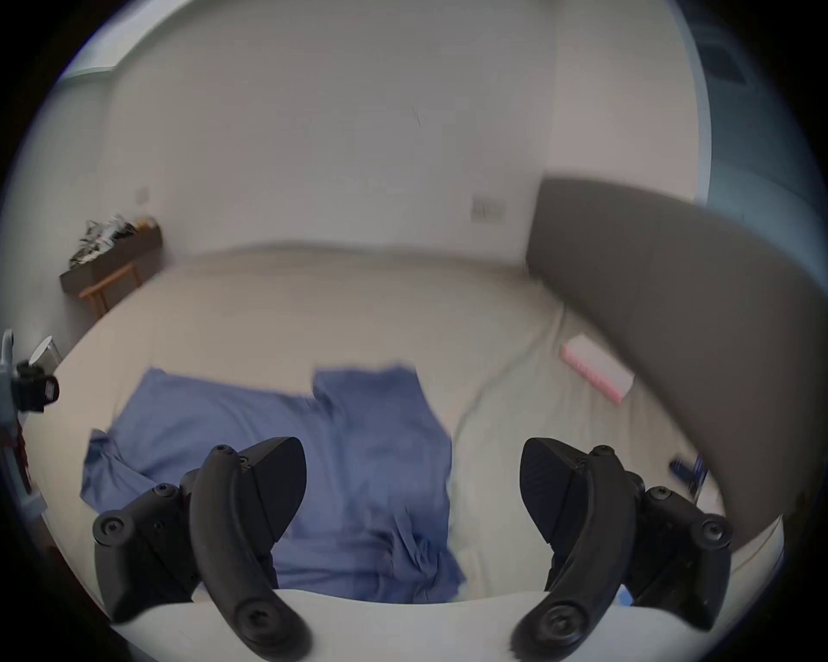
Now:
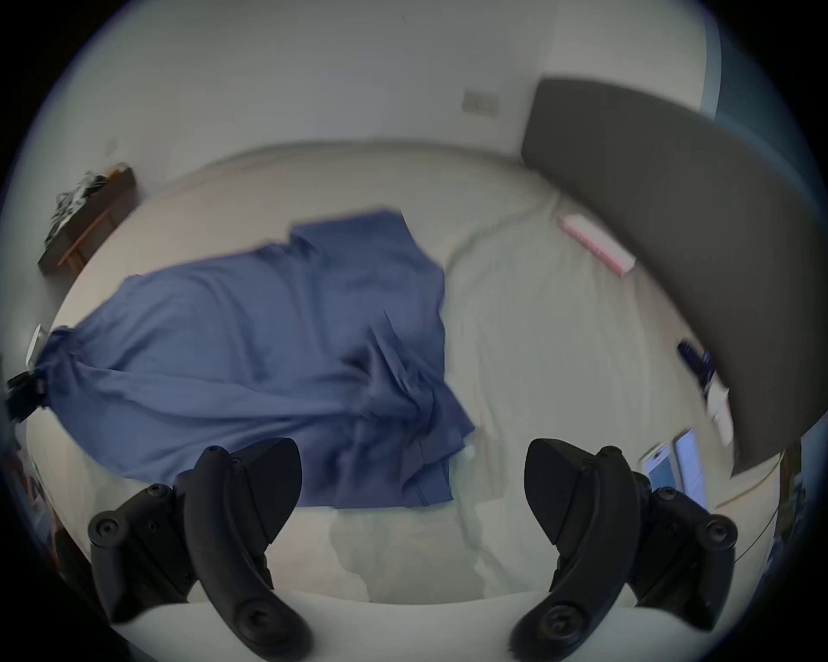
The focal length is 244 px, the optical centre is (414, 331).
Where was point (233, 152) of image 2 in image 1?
[255, 245]
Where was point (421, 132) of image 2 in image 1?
[432, 245]
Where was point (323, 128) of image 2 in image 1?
[341, 235]
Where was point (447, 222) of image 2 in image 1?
[457, 374]
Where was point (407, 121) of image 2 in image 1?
[419, 234]
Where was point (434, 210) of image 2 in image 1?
[445, 358]
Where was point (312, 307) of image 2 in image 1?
[337, 473]
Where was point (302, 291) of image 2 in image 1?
[328, 456]
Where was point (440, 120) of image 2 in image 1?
[450, 232]
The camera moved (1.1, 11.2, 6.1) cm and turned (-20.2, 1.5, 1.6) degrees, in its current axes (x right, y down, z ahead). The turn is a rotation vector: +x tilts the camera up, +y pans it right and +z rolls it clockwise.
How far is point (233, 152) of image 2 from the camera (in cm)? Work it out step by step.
In image 1: (255, 245)
Lens distortion: too large to triangulate
Depth by eye ~ 76.8 cm
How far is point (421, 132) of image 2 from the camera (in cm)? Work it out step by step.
In image 1: (432, 245)
Lens distortion: too large to triangulate
Depth by eye ~ 88.6 cm
